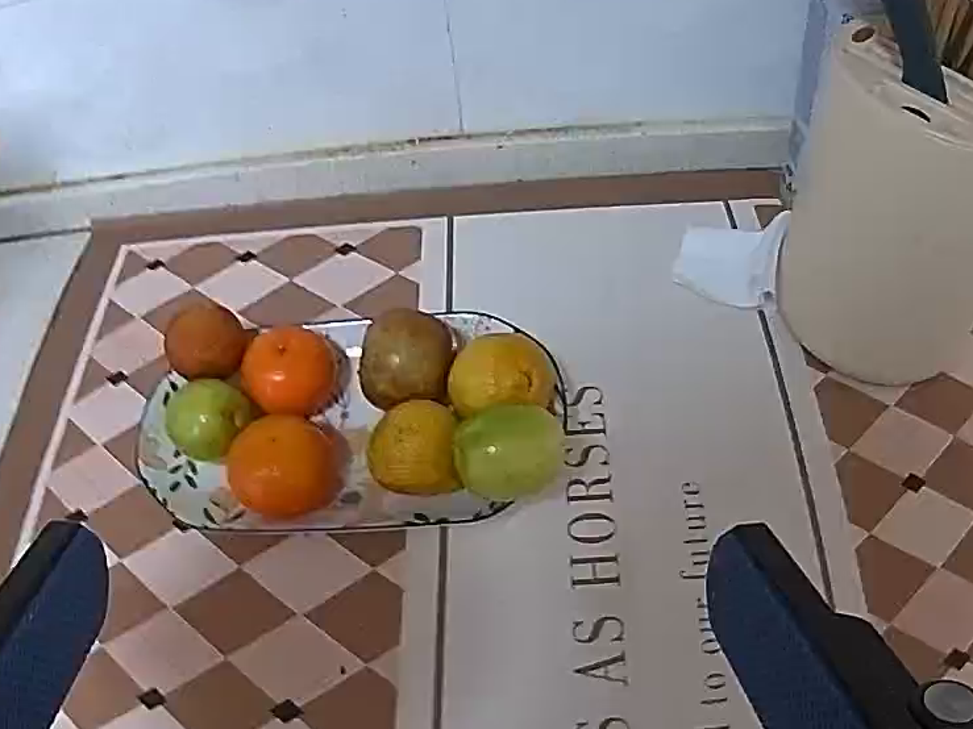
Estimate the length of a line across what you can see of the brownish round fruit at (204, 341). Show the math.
Physical span ≈ 5.4 cm
Edge pixels: (167, 327), (242, 357)
Span in the image = √((242 - 167)² + (357 - 327)²) = 81 px
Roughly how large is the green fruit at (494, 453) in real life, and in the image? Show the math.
Physical span ≈ 5.7 cm
Edge pixels: (454, 453), (561, 453)
Span in the image = 561 - 454 = 107 px
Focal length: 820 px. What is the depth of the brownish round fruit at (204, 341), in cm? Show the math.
Distance = focal length · physical span / span in the image = 820 · 5.4 / 81 = 54.7 cm
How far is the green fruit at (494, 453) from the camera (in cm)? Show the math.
Distance = focal length · physical span / span in the image = 820 · 5.7 / 107 = 43.7 cm
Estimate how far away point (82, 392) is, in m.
0.588
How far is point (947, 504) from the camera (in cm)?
41.8
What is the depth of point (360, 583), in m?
0.458
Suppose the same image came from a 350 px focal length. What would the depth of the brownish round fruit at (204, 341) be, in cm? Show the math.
Distance = focal length · physical span / span in the image = 350 · 5.4 / 81 = 23.3 cm
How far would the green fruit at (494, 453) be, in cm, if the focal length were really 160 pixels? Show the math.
Distance = focal length · physical span / span in the image = 160 · 5.7 / 107 = 8.5 cm
